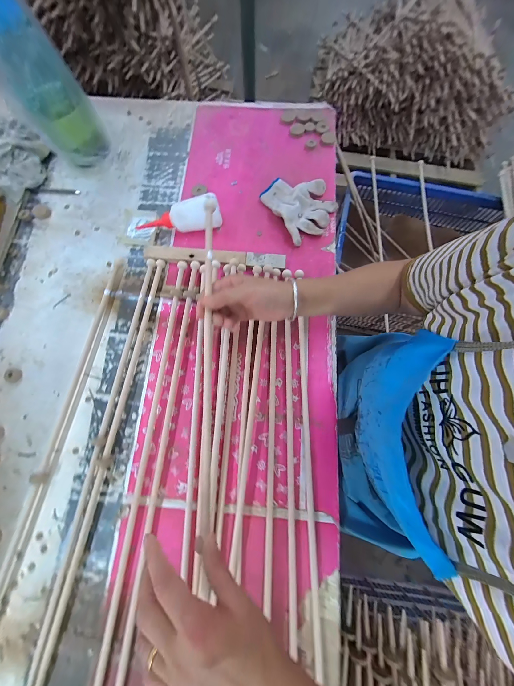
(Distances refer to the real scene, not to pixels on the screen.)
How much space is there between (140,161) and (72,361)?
488 mm

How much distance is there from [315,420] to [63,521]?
0.446 metres

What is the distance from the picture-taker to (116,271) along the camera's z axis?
0.498m

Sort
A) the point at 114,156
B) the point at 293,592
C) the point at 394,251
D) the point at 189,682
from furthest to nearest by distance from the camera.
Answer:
the point at 394,251 > the point at 114,156 > the point at 293,592 > the point at 189,682

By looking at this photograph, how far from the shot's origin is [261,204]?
530mm

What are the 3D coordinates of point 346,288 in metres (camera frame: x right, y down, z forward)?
(0.135, -0.082, 0.356)

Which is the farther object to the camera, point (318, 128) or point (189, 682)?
point (318, 128)

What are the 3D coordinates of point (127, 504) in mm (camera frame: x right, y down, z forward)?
(-214, 266, 389)

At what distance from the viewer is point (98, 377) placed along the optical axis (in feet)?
1.466

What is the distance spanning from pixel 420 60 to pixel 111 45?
46.48 inches

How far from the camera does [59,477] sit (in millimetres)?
401

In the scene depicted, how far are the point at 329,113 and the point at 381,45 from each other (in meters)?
0.974

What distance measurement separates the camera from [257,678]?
181 millimetres

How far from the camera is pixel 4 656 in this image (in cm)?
33.7

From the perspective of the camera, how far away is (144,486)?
0.396 meters

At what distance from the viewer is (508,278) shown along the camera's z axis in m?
0.195

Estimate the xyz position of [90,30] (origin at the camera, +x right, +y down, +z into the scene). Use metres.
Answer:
(-0.547, -1.026, 0.787)

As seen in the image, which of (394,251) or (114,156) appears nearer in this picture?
(114,156)

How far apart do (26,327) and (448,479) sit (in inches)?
27.52

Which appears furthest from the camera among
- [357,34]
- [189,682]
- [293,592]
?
[357,34]

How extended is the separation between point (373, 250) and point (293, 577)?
1.132m

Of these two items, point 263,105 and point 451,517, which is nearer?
point 451,517

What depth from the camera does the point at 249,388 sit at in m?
0.437
